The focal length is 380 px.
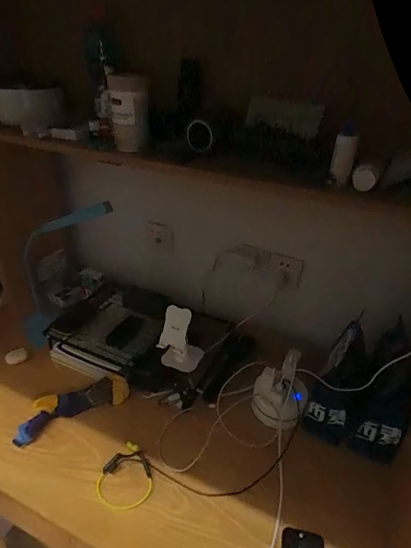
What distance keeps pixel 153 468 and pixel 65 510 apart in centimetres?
16.6

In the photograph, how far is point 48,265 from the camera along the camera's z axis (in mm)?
1082

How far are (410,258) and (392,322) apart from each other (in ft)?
0.486

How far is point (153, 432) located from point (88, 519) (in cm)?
20.8

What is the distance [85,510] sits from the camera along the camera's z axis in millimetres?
676

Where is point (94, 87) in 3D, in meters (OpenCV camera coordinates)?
(-0.189, -0.318, 0.650)

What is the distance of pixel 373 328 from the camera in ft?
2.784

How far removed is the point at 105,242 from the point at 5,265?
320 millimetres

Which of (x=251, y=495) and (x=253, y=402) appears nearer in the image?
(x=251, y=495)

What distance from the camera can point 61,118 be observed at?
0.693m

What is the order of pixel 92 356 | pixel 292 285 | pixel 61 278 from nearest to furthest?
pixel 92 356 < pixel 292 285 < pixel 61 278

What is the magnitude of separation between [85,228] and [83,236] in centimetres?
3.2

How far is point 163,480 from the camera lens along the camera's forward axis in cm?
71.7

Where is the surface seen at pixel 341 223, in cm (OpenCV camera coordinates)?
(31.2, -11.5, 87.1)

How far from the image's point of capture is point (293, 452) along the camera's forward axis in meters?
0.751

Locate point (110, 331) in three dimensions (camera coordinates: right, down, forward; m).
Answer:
(-0.232, 0.140, 0.927)

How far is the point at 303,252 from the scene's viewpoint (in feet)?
3.093

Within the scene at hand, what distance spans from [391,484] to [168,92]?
32.51 inches

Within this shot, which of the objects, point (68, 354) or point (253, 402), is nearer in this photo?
point (253, 402)

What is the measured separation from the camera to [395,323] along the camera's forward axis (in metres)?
0.834

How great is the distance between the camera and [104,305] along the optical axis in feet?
3.530

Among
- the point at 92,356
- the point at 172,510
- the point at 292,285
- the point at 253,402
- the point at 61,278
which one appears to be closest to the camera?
the point at 172,510
